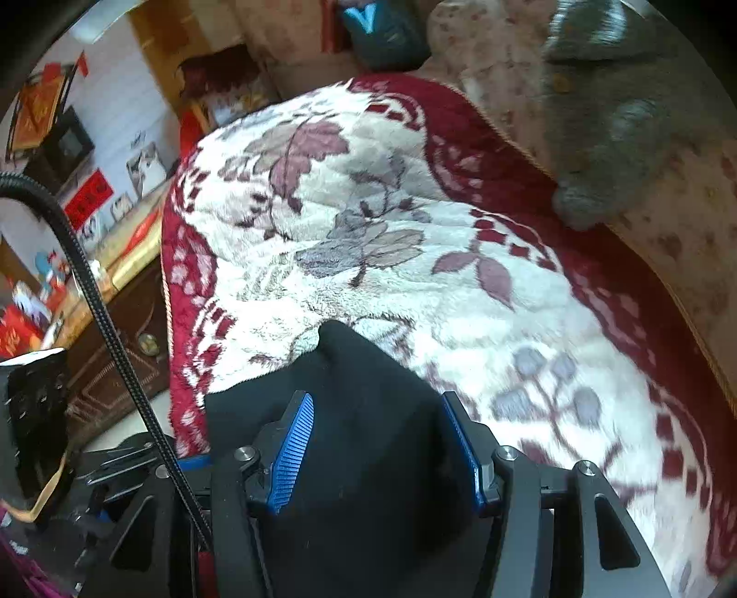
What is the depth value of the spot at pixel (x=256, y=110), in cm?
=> 89cm.
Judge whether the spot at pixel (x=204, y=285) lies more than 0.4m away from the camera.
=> Nope.
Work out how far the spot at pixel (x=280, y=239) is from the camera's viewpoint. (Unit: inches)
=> 12in.
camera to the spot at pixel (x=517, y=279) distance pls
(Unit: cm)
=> 21cm.
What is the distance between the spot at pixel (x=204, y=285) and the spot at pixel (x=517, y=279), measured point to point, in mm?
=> 332mm.
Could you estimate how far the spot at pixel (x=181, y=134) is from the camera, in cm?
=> 87cm.
